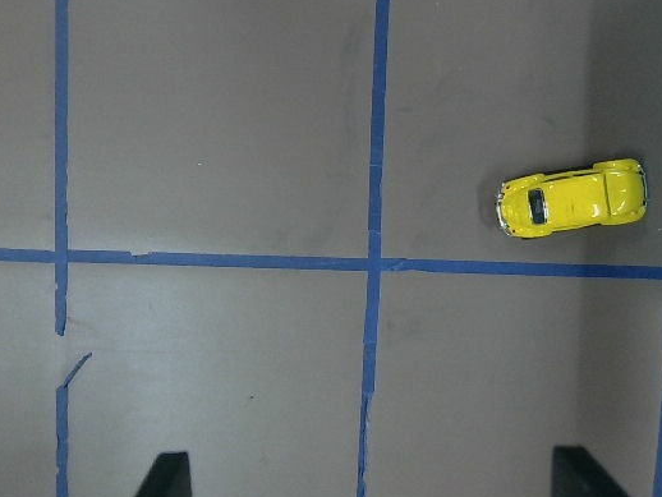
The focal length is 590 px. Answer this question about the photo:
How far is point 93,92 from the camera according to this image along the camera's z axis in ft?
1.483

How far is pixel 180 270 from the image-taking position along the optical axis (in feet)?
1.527

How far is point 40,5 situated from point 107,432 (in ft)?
1.110

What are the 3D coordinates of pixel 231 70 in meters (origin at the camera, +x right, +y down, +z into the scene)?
(-0.076, -0.136, 0.450)

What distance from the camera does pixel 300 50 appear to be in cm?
44.8

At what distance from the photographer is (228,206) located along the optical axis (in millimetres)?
460

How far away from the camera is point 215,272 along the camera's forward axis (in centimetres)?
46.5

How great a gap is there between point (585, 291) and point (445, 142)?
0.162 metres

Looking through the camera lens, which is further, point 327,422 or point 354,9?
point 327,422

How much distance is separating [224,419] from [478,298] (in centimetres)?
22.6

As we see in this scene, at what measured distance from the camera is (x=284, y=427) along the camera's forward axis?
478mm

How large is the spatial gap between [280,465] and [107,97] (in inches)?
12.66

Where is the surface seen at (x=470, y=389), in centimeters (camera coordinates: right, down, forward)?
(11.2, 11.2, 47.3)

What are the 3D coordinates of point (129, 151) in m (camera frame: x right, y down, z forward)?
(-0.156, -0.075, 0.456)

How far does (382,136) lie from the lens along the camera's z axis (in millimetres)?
454

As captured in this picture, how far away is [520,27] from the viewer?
0.445 m

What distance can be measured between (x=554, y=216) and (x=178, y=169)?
11.19 inches

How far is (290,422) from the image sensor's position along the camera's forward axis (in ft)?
1.566

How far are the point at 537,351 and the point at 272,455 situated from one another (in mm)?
228

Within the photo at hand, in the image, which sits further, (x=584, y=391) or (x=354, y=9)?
(x=584, y=391)
